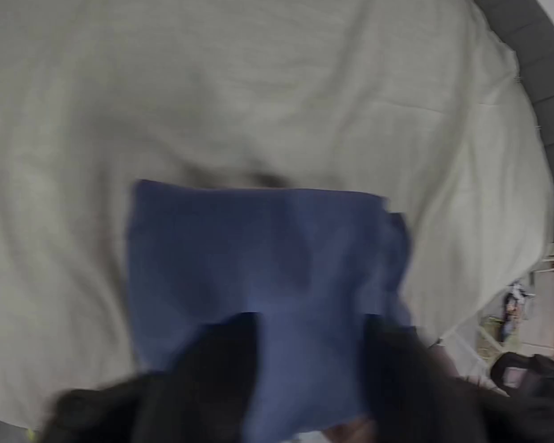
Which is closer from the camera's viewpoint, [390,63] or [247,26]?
[247,26]

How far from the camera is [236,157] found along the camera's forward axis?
201 mm

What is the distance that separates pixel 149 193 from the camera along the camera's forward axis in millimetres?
151

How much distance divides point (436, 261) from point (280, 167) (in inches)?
8.92

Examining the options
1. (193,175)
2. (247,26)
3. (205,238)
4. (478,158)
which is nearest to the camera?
(205,238)

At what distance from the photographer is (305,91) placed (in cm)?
22.9

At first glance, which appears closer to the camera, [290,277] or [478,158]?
[290,277]

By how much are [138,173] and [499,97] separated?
0.766m

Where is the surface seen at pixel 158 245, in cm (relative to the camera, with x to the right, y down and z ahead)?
(-6.8, 1.4, 13.6)

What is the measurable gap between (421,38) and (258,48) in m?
0.340

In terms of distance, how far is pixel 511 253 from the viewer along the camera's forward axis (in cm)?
36.6

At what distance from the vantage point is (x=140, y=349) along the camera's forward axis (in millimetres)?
146

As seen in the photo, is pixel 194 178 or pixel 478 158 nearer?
pixel 194 178

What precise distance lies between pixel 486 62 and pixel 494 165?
357 mm

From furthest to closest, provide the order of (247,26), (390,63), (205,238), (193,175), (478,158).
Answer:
(478,158) > (390,63) > (247,26) > (193,175) > (205,238)

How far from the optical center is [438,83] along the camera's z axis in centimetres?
32.0

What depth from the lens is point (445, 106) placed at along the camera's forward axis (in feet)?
1.042

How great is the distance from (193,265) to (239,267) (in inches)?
1.00

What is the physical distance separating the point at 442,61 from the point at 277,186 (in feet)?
1.410

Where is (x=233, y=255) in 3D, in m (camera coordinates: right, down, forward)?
(-0.024, 0.019, 0.138)

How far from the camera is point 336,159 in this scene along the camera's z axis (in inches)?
9.22

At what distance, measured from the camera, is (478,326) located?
997mm

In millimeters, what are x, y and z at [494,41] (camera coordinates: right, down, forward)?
(742, -648, 501)
